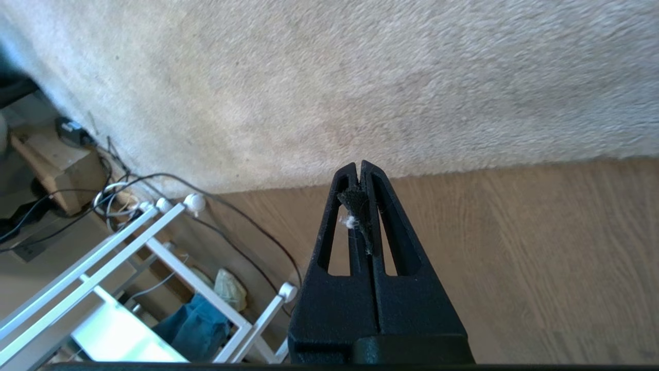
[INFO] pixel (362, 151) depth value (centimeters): 44
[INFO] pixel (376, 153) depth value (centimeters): 43
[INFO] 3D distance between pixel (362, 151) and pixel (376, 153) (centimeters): 2
